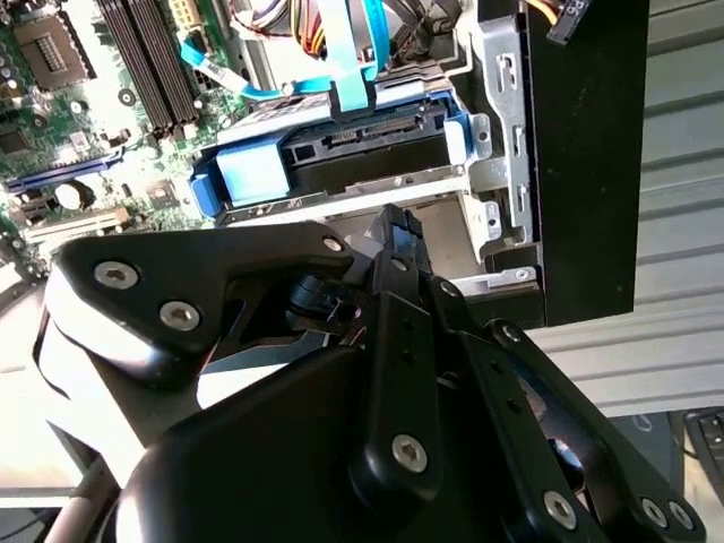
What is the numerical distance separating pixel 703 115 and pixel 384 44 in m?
0.25

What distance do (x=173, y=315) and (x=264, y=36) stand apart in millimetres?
263

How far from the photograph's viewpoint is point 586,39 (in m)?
0.14

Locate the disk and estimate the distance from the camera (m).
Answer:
(341, 153), 0.180 m

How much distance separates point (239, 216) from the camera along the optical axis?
19.8 centimetres

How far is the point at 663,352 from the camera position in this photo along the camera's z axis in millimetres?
404

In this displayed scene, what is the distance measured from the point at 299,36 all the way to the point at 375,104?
0.14m

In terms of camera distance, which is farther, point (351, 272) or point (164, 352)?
point (351, 272)

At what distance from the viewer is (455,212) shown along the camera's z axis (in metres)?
0.30

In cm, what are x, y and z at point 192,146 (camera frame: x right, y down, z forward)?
(-12.2, -8.9, 32.3)

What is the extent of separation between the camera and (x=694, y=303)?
377 millimetres

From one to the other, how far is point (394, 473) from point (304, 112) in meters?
0.15

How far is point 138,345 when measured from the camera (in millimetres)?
68

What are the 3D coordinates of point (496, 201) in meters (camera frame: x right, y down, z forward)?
(0.054, -0.027, 0.180)

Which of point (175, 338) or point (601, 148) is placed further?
point (601, 148)

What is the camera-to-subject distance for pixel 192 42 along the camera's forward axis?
269 millimetres

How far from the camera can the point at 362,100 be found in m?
0.12

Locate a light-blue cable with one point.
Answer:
(343, 57)

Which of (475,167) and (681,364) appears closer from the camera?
(475,167)
